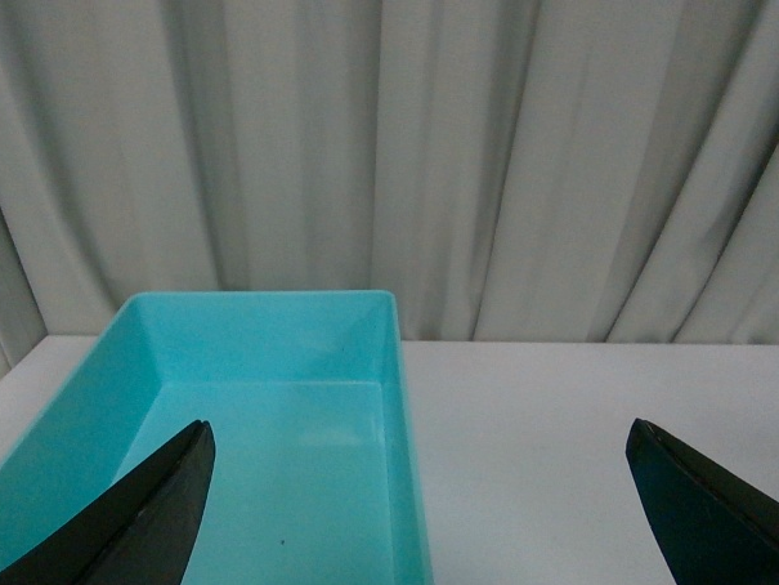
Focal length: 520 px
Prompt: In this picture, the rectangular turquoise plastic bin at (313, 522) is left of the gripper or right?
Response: left

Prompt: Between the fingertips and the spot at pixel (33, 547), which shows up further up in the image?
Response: the fingertips

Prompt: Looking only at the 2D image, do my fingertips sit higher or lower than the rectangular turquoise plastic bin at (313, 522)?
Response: higher

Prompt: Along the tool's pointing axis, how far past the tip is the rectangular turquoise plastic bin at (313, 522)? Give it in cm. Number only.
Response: 17.7

